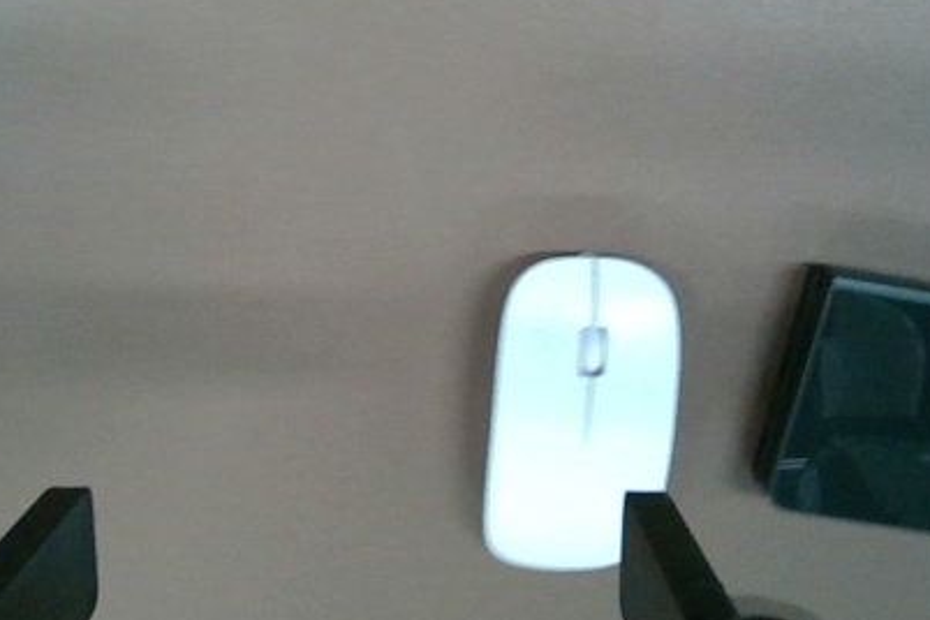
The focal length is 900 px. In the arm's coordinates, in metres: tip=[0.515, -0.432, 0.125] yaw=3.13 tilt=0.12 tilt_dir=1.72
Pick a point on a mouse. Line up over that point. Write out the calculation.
Mouse: pixel (586, 408)
Going straight down, the gripper lands at: (374, 309)
Error right in the picture ≈ 0.065 m
Error up in the picture ≈ -0.026 m
Picture right, in the arm's axes = (cos(yaw), sin(yaw)) = (cos(3.13), sin(3.13)) = (-1.000, 0.012)
Picture up, in the arm's axes = (-sin(yaw), cos(yaw)) = (-0.012, -1.000)
Move = error right · picture right + error up · picture up = 0.065 · (-1.000, 0.012) + (-0.026) · (-0.012, -1.000) = (-0.065, 0.027) m
Target = tip + move = (0.515, -0.432) + (-0.065, 0.027) = (0.450, -0.405) m
Length of the move = √((-0.065)² + 0.027²) = 0.070 m
Lined up to begin with (within 0.02 m)? 0.070 ≥ 0.02, so no
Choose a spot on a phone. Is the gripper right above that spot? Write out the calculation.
Phone: pixel (896, 399)
Going straight down, the gripper lands at: (374, 309)
Error right in the picture ≈ 0.171 m
Error up in the picture ≈ -0.033 m
Picture right, in the arm's axes = (cos(yaw), sin(yaw)) = (cos(3.13), sin(3.13)) = (-1.000, 0.012)
Picture up, in the arm's axes = (-sin(yaw), cos(yaw)) = (-0.012, -1.000)
Move = error right · picture right + error up · picture up = 0.171 · (-1.000, 0.012) + (-0.033) · (-0.012, -1.000) = (-0.171, 0.035) m
Target = tip + move = (0.515, -0.432) + (-0.171, 0.035) = (0.344, -0.397) m
Length of the move = √((-0.171)² + 0.035²) = 0.175 m
Lined up (within 0.02 m)? 0.175 ≥ 0.02, so no
